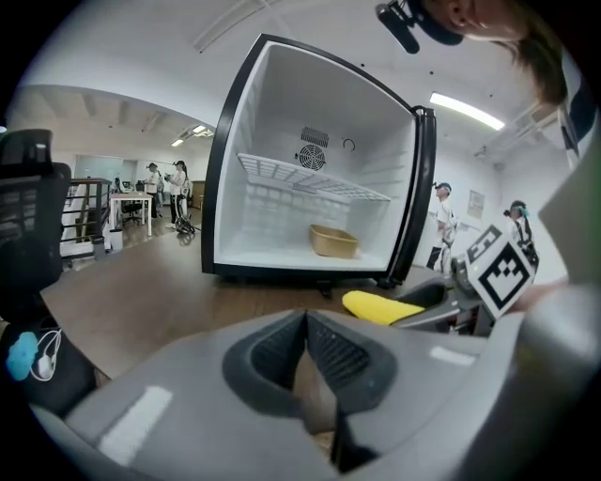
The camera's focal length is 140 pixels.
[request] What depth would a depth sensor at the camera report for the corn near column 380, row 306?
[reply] 7.6 inches
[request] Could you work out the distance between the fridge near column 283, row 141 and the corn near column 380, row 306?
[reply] 18.5 inches
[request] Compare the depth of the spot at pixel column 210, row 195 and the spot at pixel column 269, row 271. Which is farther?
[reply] The spot at pixel column 269, row 271
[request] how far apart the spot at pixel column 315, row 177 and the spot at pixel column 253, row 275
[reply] 9.0 inches
